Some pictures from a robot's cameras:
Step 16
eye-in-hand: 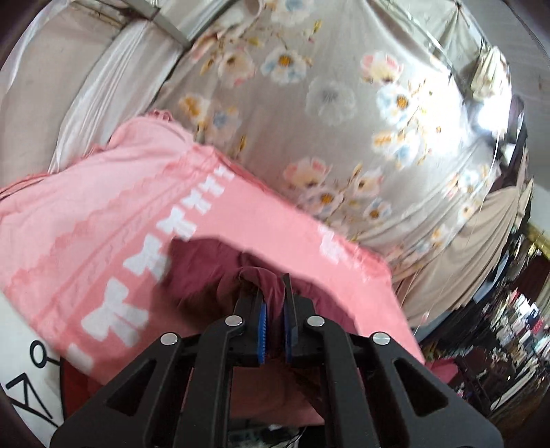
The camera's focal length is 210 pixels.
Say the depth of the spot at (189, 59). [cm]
56.1 cm
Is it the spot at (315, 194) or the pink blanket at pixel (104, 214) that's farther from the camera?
the spot at (315, 194)
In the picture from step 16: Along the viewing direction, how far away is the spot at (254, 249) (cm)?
61.7 cm
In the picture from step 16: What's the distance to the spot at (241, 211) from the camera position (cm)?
75.8 cm
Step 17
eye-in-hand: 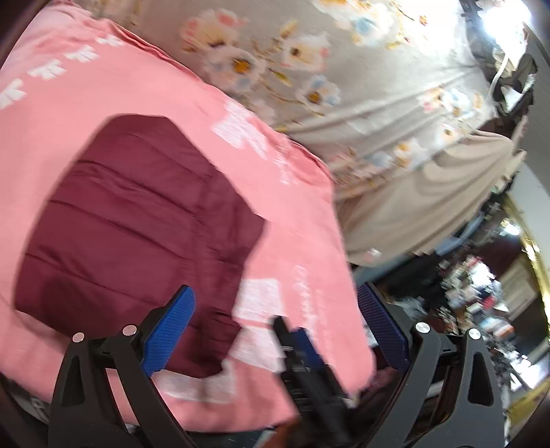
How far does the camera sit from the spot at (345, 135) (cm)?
80.6 cm
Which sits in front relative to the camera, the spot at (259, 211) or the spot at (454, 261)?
the spot at (259, 211)
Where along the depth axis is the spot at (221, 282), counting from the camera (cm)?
22.0 cm
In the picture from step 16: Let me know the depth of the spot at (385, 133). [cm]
77.5 cm
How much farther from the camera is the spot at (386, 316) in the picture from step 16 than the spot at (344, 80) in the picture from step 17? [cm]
14.9 cm
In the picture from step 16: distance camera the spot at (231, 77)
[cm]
67.0 cm
